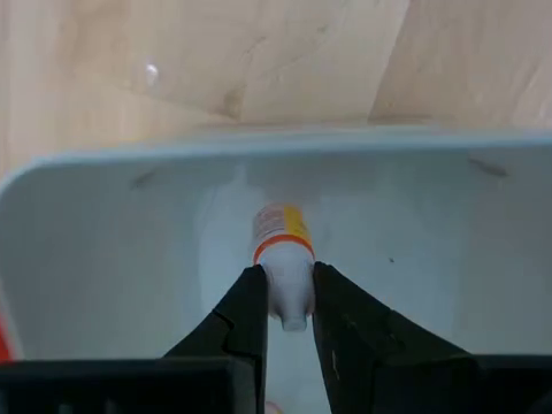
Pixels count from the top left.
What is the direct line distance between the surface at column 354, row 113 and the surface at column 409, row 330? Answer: 0.087m
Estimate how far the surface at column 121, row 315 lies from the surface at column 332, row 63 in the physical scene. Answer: 0.133m
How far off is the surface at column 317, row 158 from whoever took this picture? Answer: 0.139m
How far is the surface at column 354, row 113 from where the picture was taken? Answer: 0.134m
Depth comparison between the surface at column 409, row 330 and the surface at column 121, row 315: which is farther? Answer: the surface at column 121, row 315
